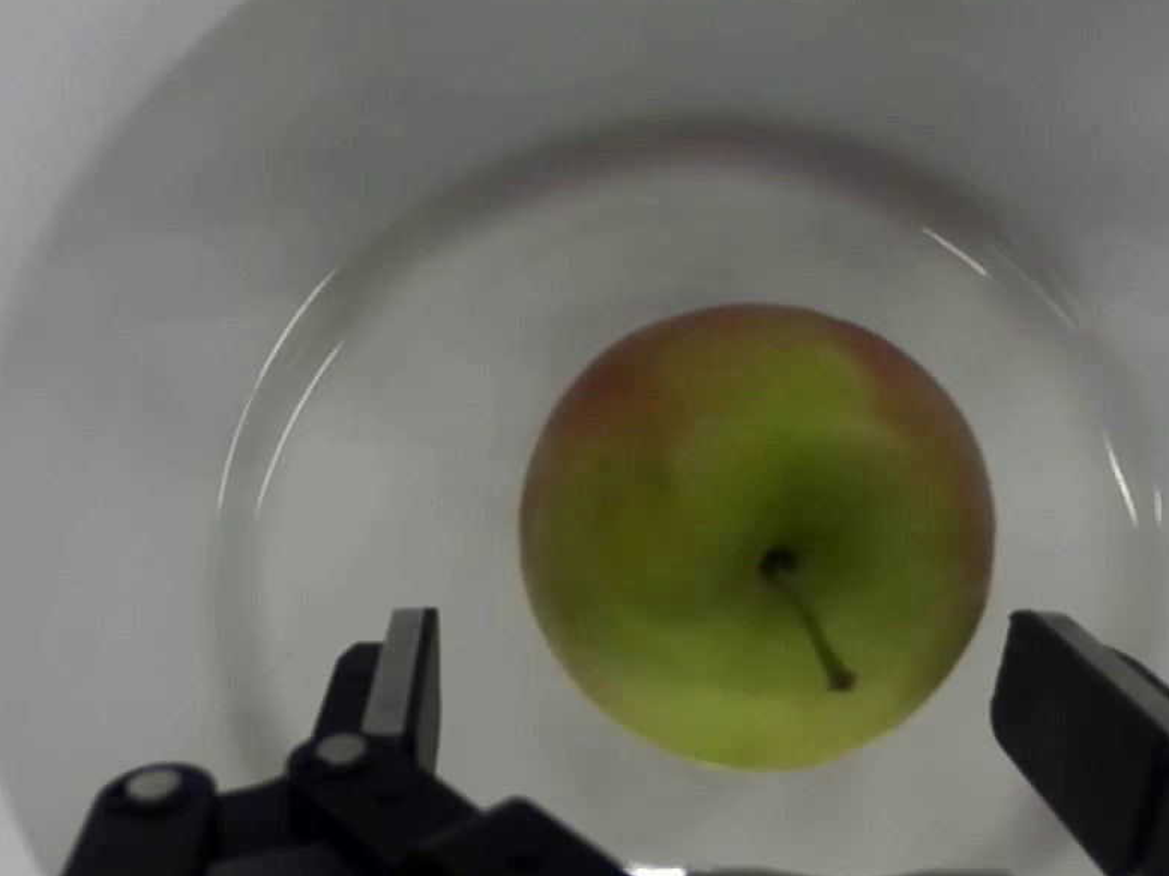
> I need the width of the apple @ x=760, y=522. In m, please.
About 0.064 m
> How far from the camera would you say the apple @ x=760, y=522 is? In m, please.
About 0.131 m
